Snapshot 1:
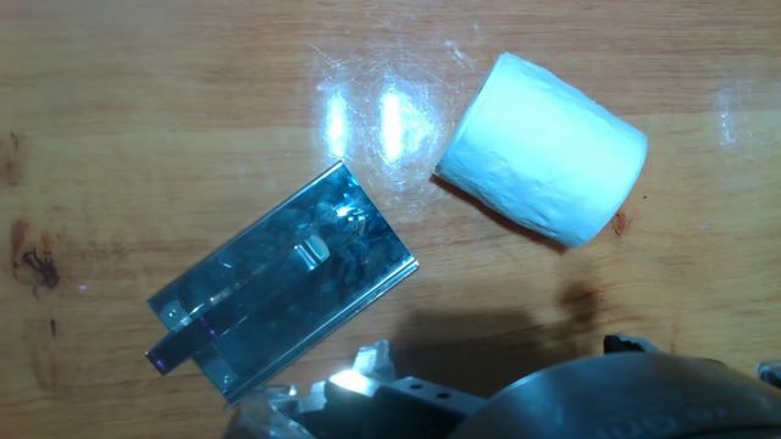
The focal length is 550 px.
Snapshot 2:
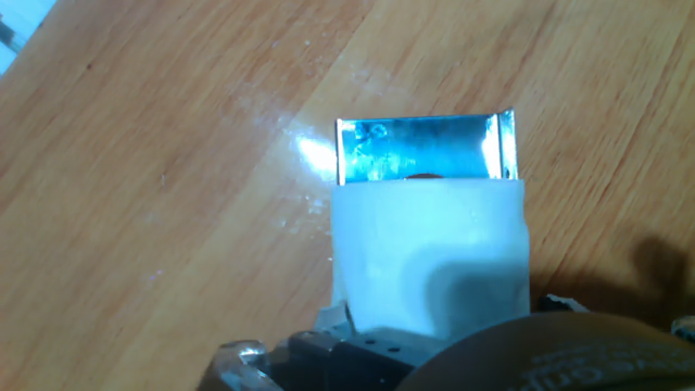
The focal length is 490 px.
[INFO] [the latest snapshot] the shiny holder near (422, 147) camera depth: 28.9 centimetres.
